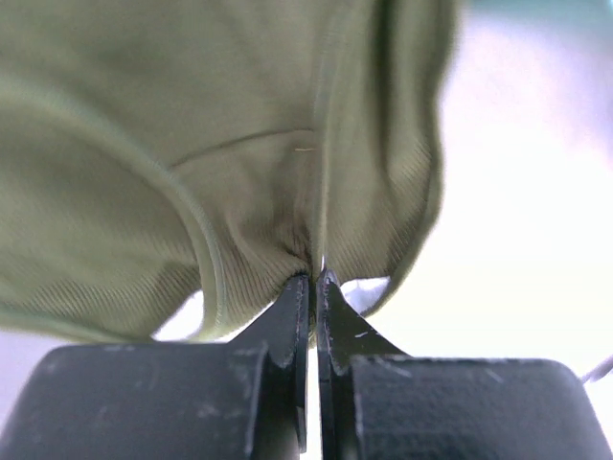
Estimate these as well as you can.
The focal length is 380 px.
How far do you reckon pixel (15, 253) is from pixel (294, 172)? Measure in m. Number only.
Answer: 0.105
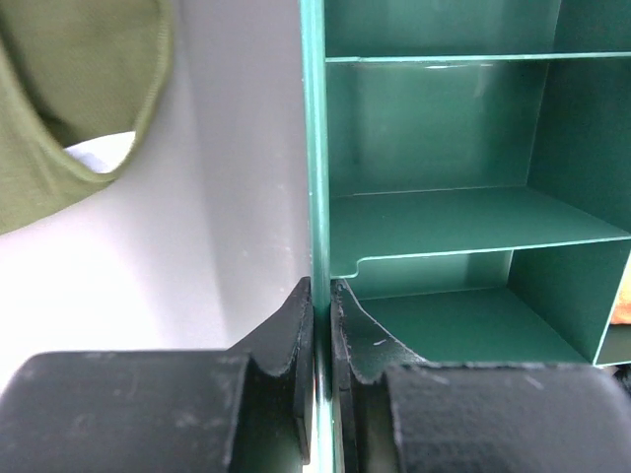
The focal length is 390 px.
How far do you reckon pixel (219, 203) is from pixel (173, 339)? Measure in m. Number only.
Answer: 0.088
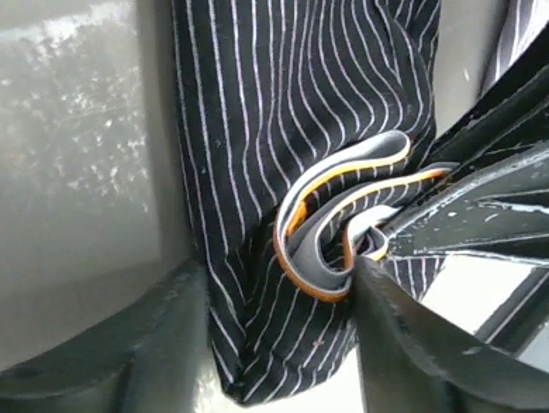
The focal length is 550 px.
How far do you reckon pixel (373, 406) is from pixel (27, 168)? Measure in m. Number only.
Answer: 0.090
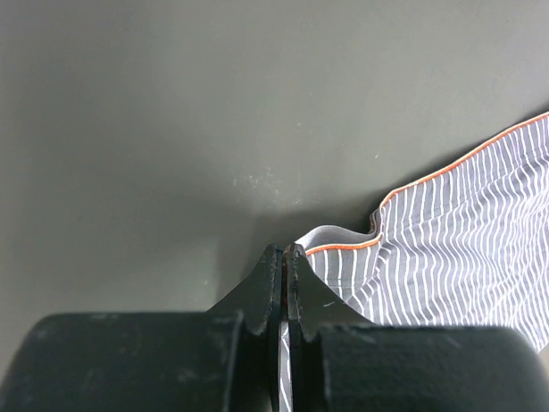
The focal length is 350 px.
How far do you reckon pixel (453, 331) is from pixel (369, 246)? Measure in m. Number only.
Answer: 0.134
